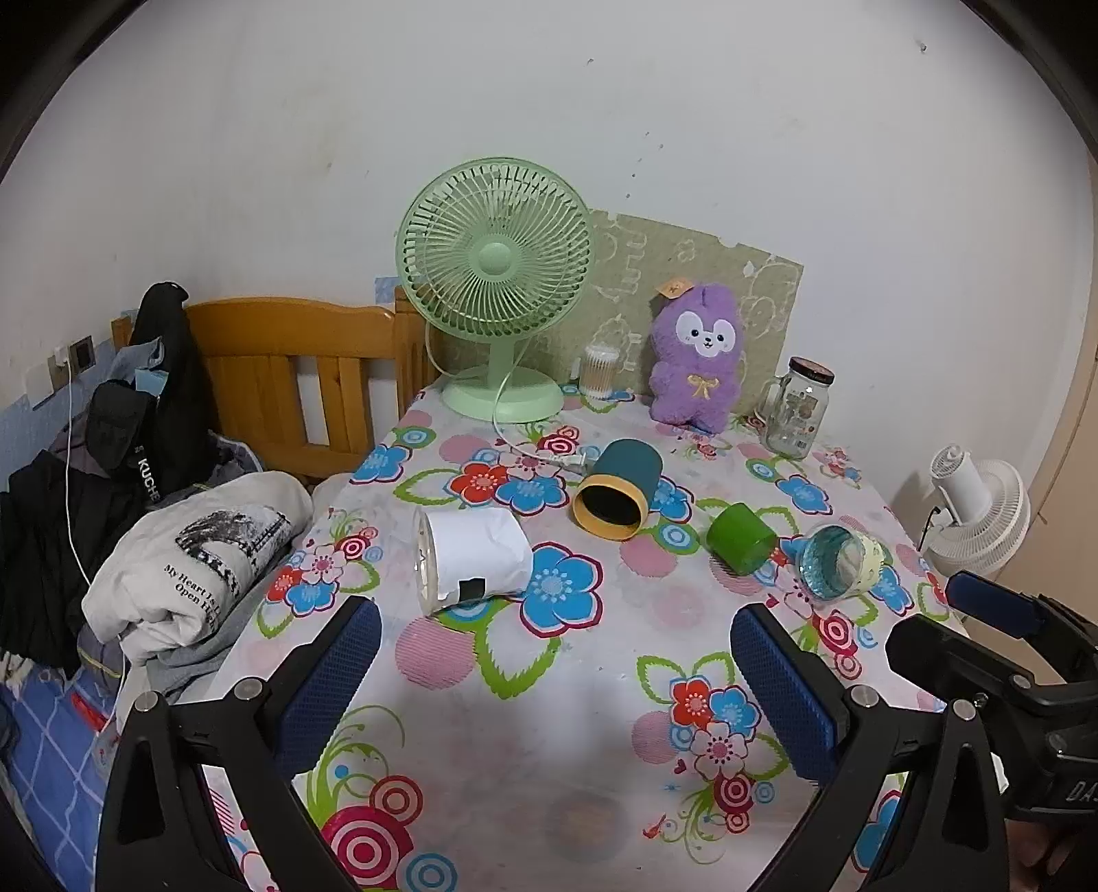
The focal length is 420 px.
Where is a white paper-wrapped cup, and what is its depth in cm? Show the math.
Pixel: (471, 560)
Opposite edges: (473, 509), (474, 602)
Apparent size = √((474 − 473)² + (602 − 509)²) = 93 px
Physical size ≈ 6.3 cm
Depth = focal length × physical size ÷ apparent size = 420 × 6.3 ÷ 93 = 28.5 cm
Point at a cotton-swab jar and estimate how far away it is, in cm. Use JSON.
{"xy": [599, 371], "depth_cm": 62.2}
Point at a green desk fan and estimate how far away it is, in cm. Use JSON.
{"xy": [498, 275], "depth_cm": 39.6}
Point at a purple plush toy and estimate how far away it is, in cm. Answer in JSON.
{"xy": [697, 357], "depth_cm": 54.6}
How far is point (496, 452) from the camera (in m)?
0.48
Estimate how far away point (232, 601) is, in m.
0.35
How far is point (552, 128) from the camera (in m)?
0.46
